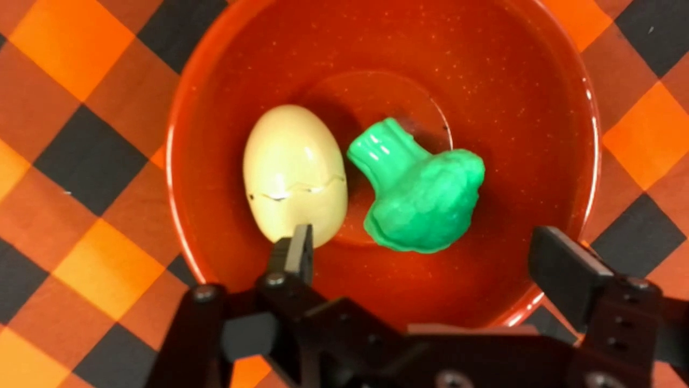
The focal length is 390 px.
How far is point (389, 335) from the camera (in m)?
0.087
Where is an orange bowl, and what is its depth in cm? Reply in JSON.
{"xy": [465, 68], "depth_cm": 17.7}
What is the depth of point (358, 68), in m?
0.190
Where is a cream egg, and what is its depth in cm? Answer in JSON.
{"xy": [295, 181], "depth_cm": 16.3}
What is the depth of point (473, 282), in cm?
18.1
